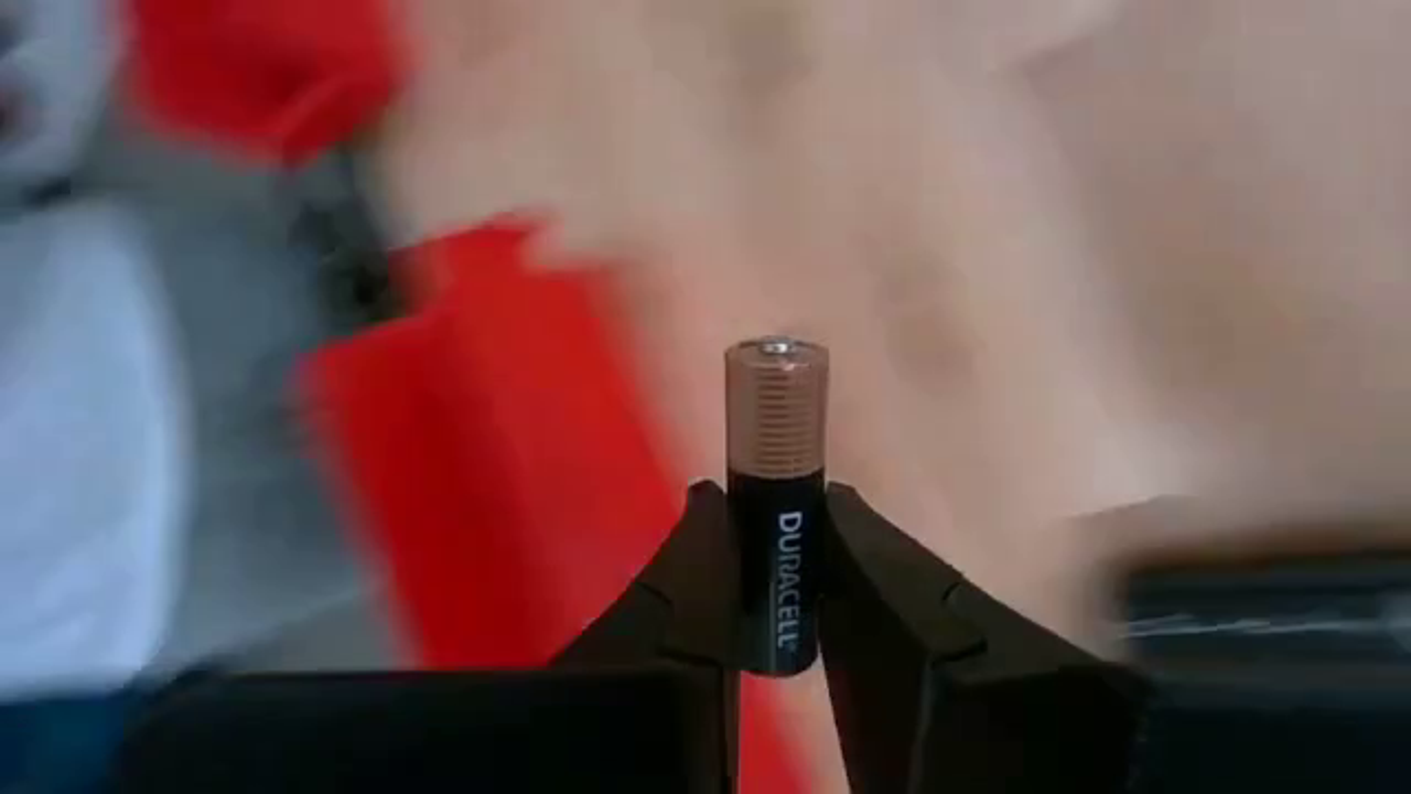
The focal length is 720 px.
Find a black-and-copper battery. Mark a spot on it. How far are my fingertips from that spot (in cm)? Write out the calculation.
Where the fingertips would meet: pixel (789, 521), depth ≈ 10.9 cm
Black-and-copper battery: pixel (774, 477), depth ≈ 9.1 cm
Forward = object depth − fingertip depth = 9.1 − 10.9 = -1.8 cm
Right of the fingertips ≈ -0.4 cm
Down from the fingertips ≈ -0.9 cm
Total distance = √(forward² + right² + down²) = √((-1.8)² + (-0.4)² + (-0.9)²) = 2.1 cm
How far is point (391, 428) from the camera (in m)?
0.336
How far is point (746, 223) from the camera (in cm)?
29.1
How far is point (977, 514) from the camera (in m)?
0.256
